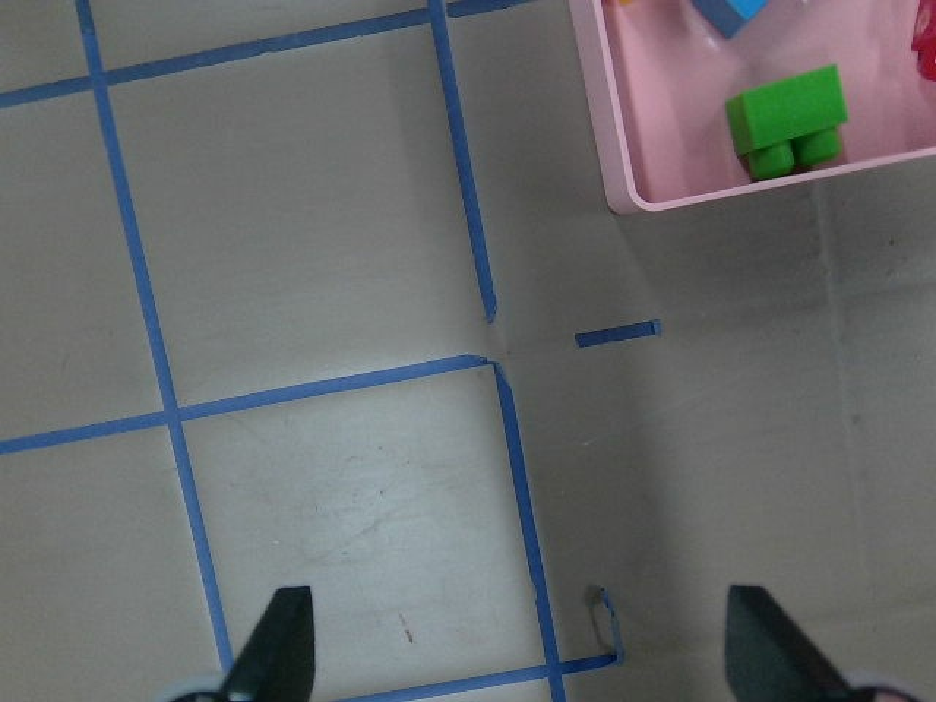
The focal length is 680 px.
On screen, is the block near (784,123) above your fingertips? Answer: yes
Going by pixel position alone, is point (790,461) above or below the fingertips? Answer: above
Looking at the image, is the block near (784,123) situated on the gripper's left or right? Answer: right
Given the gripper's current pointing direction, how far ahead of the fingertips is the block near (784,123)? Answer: 11.8 in
